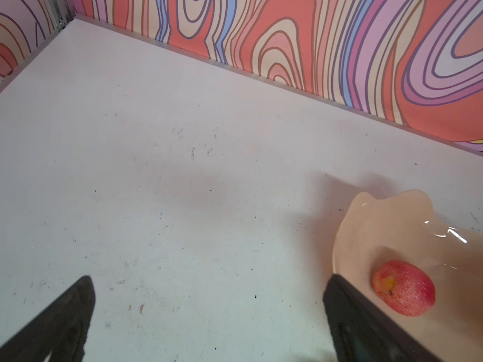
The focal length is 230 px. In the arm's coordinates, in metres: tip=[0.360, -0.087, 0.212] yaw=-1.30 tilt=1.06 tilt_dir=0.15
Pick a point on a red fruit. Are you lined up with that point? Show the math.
Red fruit: pixel (402, 285)
Where the gripper would land if it went straight down: (168, 312)
Offset right in the picture ≈ 0.260 m
Offset up in the picture ≈ 0.021 m
Picture right, in the arm's axes = (cos(yaw), sin(yaw)) = (cos(-1.30), sin(-1.30)) = (0.267, -0.964)
Picture up, in the arm's axes = (-sin(yaw), cos(yaw)) = (0.964, 0.267)
Move = offset right · picture right + offset up · picture up = 0.260 · (0.267, -0.964) + 0.021 · (0.964, 0.267) = (0.090, -0.245) m
New position = tip + move = (0.360, -0.087) + (0.090, -0.245) = (0.450, -0.332) m
Distance to move = √(0.090² + (-0.245)²) = 0.261 m
Lined up (within 0.02 m)? 0.261 ≥ 0.02, so no
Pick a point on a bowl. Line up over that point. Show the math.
Bowl: pixel (388, 229)
Where the gripper would land if it went straight down: (168, 312)
Offset right in the picture ≈ 0.296 m
Offset up in the picture ≈ 0.090 m
Picture right, in the arm's axes = (cos(yaw), sin(yaw)) = (cos(-1.30), sin(-1.30)) = (0.267, -0.964)
Picture up, in the arm's axes = (-sin(yaw), cos(yaw)) = (0.964, 0.267)
Move = offset right · picture right + offset up · picture up = 0.296 · (0.267, -0.964) + 0.090 · (0.964, 0.267) = (0.166, -0.261) m
New position = tip + move = (0.360, -0.087) + (0.166, -0.261) = (0.526, -0.348) m
Distance to move = √(0.166² + (-0.261)²) = 0.309 m
Already lined up (within 0.02 m)? 0.309 ≥ 0.02, so no
